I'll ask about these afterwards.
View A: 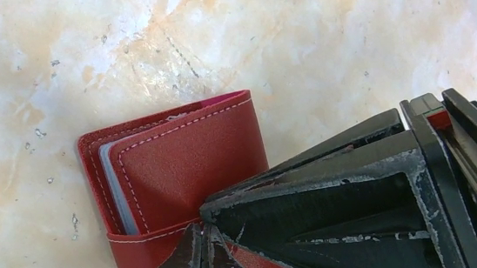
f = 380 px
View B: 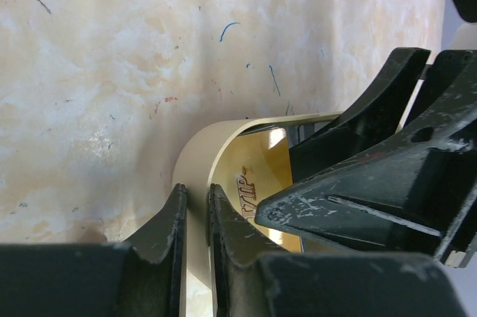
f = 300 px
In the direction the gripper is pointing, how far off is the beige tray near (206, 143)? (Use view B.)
The beige tray near (206, 143) is 22 millimetres ahead.
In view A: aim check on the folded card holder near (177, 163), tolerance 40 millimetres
Yes
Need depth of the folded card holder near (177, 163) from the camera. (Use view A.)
The depth is 149 millimetres.
